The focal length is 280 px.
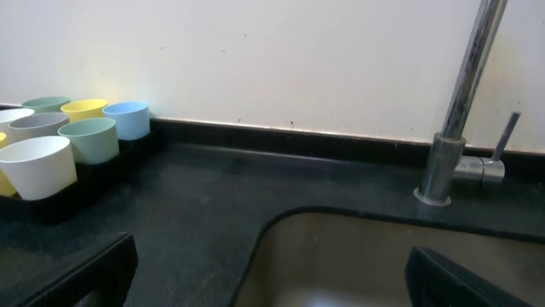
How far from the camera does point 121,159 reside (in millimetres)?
436

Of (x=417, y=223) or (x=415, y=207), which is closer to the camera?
(x=417, y=223)

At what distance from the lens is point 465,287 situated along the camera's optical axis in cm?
7.0

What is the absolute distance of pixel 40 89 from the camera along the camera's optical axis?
60.7cm

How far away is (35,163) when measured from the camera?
32.6 centimetres

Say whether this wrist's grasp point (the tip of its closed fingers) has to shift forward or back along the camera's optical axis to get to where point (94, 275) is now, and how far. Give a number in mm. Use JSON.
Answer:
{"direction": "back", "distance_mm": 22}

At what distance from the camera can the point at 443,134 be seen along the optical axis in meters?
0.358

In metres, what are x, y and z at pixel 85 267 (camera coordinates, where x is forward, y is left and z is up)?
(0.074, 0.050, -0.030)

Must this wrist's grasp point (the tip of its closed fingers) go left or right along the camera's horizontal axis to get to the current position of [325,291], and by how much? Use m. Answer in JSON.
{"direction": "right", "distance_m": 0.072}

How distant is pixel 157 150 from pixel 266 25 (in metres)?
0.300

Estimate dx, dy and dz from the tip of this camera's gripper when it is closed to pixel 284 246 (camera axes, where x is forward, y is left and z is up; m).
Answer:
(0.260, -0.017, -0.082)

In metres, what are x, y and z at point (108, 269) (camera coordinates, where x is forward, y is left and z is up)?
(0.082, 0.048, -0.033)

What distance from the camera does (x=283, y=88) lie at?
1.562 feet

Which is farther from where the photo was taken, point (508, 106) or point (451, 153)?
point (508, 106)

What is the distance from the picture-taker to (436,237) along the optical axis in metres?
0.349

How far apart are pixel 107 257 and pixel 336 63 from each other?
427 millimetres

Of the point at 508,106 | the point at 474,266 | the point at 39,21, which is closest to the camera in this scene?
the point at 474,266

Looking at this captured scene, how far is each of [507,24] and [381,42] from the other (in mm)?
158

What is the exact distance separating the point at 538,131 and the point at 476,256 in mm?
227

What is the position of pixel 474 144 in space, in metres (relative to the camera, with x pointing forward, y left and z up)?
(0.443, -0.326, 0.019)

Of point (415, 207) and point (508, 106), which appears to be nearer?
point (415, 207)

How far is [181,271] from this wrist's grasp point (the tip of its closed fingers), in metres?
0.230

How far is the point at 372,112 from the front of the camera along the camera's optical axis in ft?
1.507

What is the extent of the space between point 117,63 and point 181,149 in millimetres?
204

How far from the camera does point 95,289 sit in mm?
76

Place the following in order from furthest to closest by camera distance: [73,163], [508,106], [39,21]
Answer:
[39,21], [508,106], [73,163]

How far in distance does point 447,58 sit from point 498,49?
0.063m
